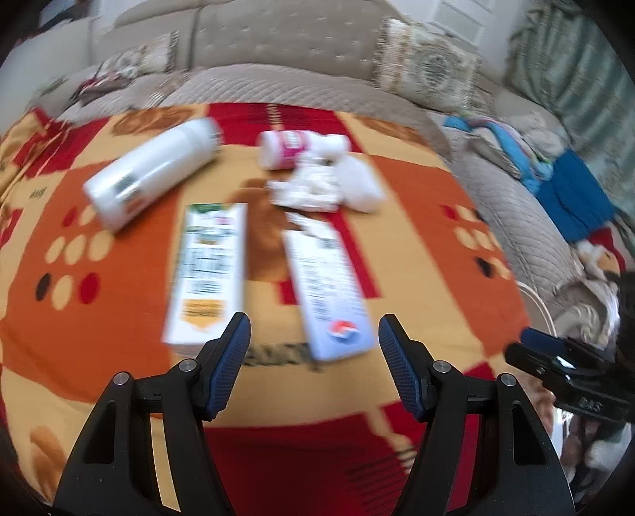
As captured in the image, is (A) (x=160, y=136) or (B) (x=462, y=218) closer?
(A) (x=160, y=136)

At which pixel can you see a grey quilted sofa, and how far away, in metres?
(277, 52), 0.988 metres

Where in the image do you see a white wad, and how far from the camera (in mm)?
(363,186), 235 mm

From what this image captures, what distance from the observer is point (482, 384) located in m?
0.07

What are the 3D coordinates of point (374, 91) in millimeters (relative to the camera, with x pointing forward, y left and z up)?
(992, -299, 843)

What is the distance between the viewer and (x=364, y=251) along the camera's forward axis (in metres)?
0.23

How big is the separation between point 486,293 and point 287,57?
1.45 metres

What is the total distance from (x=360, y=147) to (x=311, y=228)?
0.750ft

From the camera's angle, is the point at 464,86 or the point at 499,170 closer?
the point at 499,170

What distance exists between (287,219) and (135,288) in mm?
159

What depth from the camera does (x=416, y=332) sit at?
0.633ft

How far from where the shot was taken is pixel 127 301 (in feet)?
0.52

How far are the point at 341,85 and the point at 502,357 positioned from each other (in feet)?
3.92

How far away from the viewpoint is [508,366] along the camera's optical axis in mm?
182

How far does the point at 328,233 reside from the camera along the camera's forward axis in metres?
0.21

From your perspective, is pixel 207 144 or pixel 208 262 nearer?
pixel 208 262

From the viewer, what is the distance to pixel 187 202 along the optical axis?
22.9 centimetres

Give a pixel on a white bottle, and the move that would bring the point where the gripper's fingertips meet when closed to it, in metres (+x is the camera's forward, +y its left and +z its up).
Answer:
(152,172), offset (0.059, 0.157, 0.119)

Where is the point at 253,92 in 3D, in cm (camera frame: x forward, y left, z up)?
(78.4, 24.3, 66.0)

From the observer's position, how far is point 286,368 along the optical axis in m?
0.16

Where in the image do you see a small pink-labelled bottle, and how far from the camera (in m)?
[289, 149], 0.252 m

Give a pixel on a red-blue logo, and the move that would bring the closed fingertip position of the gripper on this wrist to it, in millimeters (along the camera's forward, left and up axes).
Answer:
(344,330), offset (34, -21, -15)
